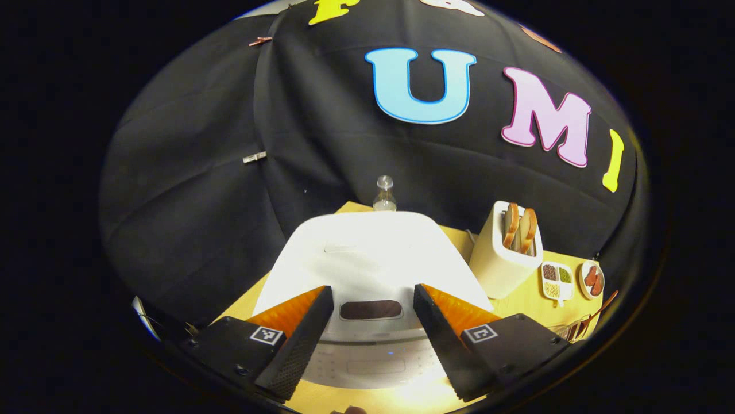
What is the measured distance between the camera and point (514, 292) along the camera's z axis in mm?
313

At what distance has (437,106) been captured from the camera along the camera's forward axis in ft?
1.336

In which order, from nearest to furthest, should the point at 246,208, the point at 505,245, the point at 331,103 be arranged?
the point at 505,245 → the point at 331,103 → the point at 246,208

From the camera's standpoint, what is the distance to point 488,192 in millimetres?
481

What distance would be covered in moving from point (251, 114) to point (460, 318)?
2.854 feet

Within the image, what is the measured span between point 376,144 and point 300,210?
479 mm

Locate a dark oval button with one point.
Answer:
(370, 310)

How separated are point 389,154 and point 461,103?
28.8 cm

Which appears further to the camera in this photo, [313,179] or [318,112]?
[313,179]

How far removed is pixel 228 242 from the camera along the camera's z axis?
0.611 meters

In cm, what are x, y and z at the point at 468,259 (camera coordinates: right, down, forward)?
(27.1, 14.9, 43.5)

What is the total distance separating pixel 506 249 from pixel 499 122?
38.7cm

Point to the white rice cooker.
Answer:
(374, 253)

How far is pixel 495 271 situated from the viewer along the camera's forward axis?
266mm

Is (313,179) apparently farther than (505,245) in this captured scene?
Yes

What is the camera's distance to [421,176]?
54.2cm

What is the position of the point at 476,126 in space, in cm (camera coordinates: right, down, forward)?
(29.6, -26.9, 39.5)

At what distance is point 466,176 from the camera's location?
0.488 m

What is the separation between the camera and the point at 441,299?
11.8cm
